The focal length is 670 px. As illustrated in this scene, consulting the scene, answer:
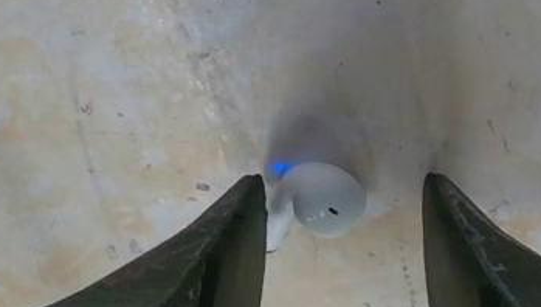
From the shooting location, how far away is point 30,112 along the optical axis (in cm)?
16.5

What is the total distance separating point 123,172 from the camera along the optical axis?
16.8 centimetres

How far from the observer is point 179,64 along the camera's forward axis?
14.8cm

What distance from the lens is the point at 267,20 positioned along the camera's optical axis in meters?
0.14

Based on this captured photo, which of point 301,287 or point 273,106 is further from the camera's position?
point 301,287

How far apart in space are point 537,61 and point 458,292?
0.208ft

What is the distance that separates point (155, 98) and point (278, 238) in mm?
44

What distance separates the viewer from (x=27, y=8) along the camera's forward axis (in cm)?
15.1

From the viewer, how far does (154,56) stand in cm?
14.9

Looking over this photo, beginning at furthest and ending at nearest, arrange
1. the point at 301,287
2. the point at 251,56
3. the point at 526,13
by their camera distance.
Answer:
the point at 301,287, the point at 251,56, the point at 526,13

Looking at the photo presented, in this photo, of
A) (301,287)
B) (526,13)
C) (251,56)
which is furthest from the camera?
(301,287)

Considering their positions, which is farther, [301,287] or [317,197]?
[301,287]

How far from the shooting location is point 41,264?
19.1cm

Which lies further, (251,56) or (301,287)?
(301,287)

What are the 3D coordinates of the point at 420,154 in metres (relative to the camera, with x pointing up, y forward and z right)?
(0.000, 0.145, 0.033)

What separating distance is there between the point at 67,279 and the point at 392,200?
93mm

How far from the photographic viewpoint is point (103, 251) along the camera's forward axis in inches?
7.20

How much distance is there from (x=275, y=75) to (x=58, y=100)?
5.3 cm

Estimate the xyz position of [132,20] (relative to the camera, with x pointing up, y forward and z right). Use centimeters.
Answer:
(2.8, 14.6, -2.9)

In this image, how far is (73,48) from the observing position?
0.15 metres

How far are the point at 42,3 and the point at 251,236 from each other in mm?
77

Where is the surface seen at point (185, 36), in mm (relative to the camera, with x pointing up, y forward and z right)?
(25, 144, -18)
